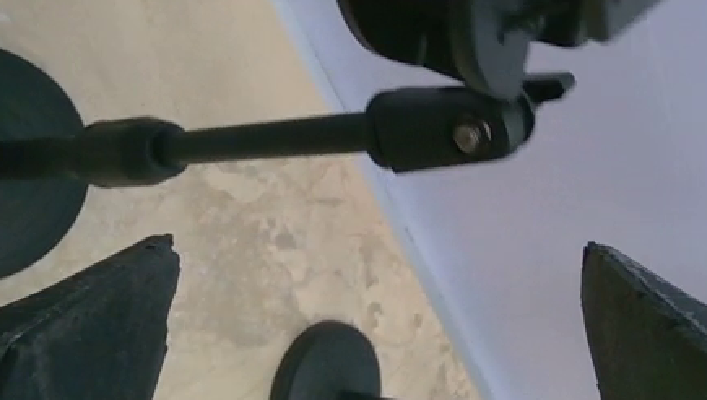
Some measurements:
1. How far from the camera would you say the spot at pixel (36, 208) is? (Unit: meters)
about 0.345 meters
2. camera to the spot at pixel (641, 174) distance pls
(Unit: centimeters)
about 47.8 centimeters
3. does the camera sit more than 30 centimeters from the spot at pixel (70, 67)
yes
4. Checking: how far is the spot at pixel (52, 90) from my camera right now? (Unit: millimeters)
about 350 millimeters
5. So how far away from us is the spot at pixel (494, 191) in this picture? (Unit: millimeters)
about 557 millimeters
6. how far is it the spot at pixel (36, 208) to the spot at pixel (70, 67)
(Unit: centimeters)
about 7.8 centimeters
